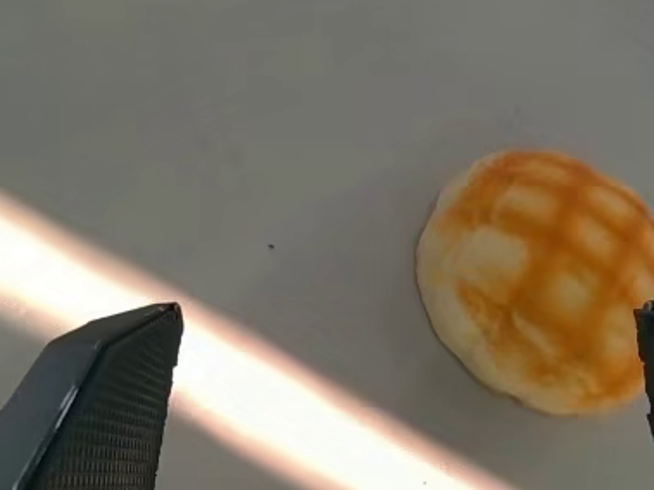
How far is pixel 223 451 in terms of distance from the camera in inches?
6.53

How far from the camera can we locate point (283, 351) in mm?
188

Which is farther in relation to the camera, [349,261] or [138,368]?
[349,261]

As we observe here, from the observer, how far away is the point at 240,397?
176mm

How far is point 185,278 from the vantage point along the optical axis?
19.3 cm

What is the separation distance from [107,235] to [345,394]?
0.080 m

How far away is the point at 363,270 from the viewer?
0.211m

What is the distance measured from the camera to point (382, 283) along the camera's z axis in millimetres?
210

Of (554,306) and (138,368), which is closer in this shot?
(138,368)

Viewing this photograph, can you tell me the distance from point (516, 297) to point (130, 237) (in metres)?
0.111

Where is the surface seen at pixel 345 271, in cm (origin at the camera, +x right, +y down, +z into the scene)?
(0.6, 0.8, 20.9)

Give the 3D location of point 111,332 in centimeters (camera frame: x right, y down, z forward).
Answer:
(-2.6, 1.0, 8.1)

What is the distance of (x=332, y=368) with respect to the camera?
0.189m

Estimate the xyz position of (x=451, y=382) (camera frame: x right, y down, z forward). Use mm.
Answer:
(36, 40, 197)

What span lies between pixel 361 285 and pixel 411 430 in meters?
0.046

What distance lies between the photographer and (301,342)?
0.191 metres

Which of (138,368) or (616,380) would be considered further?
(616,380)

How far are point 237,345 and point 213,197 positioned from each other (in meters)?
0.051

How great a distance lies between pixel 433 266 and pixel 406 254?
0.015 metres

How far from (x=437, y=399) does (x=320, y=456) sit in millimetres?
40

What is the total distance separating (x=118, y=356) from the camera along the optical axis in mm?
78
